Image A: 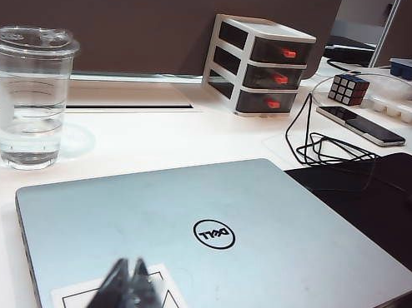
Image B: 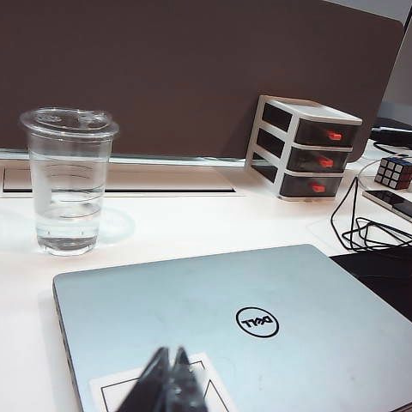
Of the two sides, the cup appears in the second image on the left.
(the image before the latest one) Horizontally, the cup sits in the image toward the left.
